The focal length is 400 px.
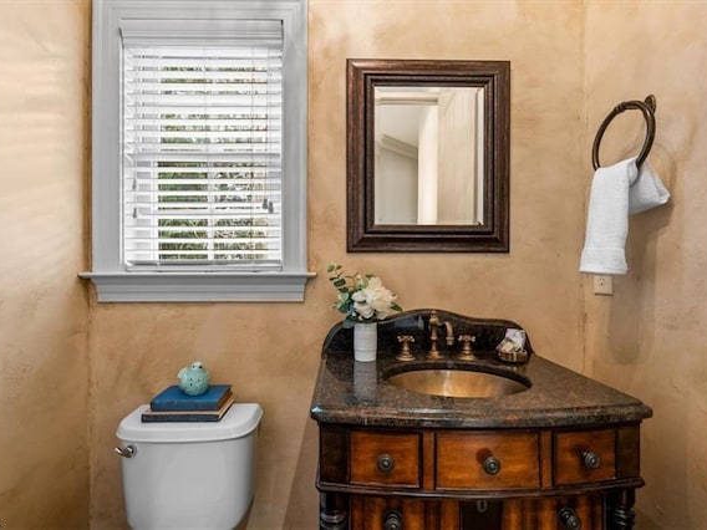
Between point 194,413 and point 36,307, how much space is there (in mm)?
583

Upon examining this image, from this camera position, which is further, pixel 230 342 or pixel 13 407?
pixel 230 342

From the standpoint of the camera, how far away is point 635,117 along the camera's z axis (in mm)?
1214

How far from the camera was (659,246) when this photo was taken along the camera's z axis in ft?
3.69

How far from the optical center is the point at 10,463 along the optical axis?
3.61 feet

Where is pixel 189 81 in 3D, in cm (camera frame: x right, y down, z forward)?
(-61, -68, 146)

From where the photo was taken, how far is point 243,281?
1412 mm

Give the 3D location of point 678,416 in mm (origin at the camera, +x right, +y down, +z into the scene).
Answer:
(867, 403, 1070)

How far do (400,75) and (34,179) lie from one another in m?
1.25

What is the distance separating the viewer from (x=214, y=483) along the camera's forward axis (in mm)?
1200

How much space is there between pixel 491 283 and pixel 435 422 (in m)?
0.76

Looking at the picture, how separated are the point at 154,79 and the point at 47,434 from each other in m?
1.27

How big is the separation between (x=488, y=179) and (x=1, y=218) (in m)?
1.53

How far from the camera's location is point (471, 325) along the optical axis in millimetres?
1440

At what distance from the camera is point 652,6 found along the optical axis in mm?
1151

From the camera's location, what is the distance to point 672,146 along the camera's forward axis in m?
1.09

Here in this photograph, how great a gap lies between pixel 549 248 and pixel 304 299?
0.93 meters

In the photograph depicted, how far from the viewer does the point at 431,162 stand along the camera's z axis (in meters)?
1.43

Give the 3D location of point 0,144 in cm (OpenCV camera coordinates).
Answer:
(-98, -33, 108)

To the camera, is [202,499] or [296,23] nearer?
[202,499]
